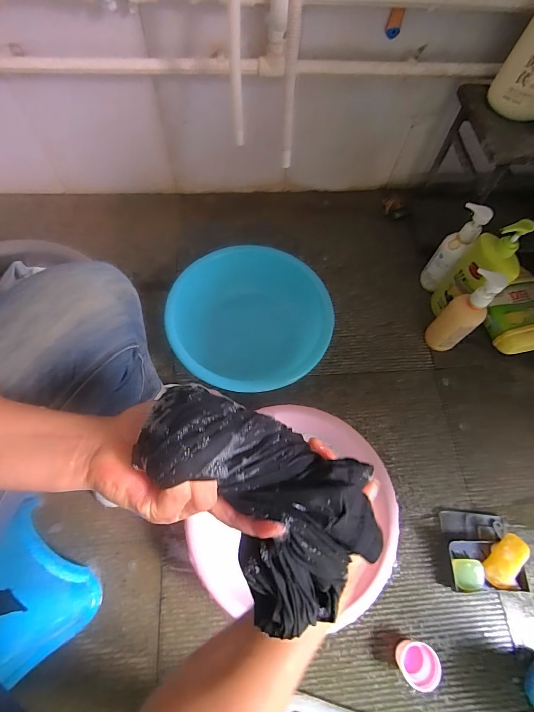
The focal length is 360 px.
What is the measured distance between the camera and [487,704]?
22.75 inches

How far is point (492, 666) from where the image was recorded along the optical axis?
0.60m

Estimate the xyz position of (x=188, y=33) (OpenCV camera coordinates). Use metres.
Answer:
(-0.152, -0.624, 0.694)

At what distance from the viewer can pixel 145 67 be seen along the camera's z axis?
70.6 cm

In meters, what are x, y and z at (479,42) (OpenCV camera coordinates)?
(0.409, -0.604, 0.691)

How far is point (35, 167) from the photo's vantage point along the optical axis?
3.043 feet

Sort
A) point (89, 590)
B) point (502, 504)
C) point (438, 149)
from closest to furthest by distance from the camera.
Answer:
point (89, 590) < point (502, 504) < point (438, 149)

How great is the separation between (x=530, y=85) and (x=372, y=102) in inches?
11.48

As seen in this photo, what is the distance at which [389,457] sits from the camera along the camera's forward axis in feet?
2.43

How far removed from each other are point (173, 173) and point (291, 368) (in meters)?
0.64

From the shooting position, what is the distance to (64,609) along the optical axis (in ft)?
1.79

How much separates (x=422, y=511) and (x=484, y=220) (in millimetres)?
591

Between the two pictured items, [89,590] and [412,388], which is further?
[412,388]

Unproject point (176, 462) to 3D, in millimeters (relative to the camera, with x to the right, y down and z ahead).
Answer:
(-55, 65, 218)

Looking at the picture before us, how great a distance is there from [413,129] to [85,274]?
85.7 centimetres

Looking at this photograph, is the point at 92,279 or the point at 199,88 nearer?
the point at 92,279

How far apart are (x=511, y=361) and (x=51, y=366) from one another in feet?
2.98

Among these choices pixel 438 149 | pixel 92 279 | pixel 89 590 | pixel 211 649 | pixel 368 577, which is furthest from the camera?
pixel 438 149

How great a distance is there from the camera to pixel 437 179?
0.96 meters

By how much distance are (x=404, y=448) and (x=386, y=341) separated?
0.810 feet

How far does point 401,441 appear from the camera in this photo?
753 mm

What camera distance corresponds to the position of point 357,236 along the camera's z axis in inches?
38.44

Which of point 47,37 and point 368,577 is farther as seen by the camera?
point 47,37
